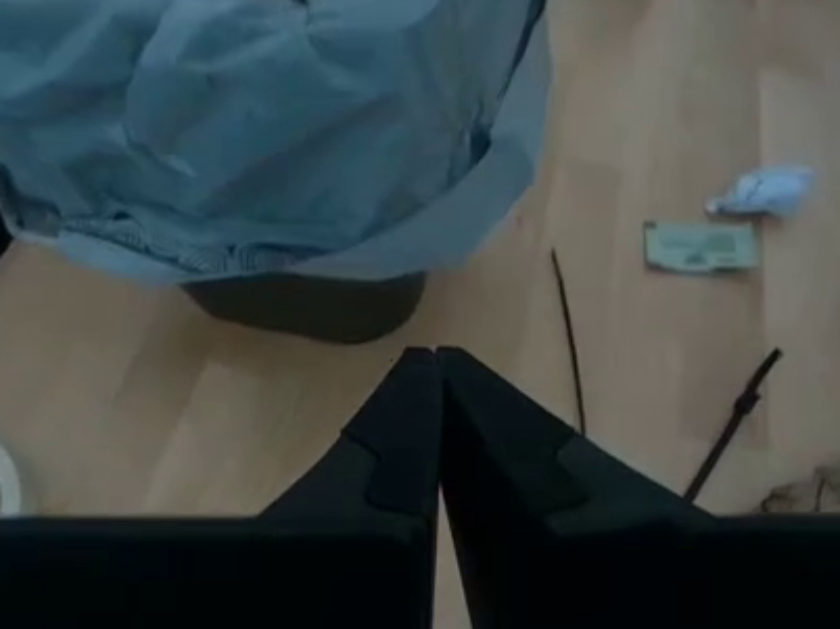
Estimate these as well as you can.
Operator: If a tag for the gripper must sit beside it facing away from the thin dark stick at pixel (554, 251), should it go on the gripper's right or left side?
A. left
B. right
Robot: A
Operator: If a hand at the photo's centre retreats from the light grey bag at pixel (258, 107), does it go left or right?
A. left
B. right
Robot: B
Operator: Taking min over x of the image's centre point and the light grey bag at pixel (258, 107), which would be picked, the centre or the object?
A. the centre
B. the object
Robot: B
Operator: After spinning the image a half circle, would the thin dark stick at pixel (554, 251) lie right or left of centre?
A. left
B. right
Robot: A
